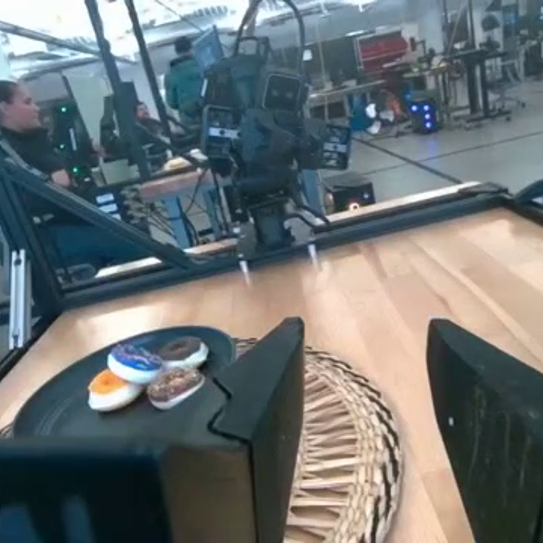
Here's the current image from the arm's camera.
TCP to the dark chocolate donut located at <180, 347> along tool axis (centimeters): 33
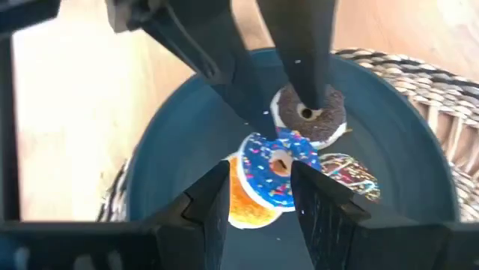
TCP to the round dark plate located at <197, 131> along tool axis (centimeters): 7
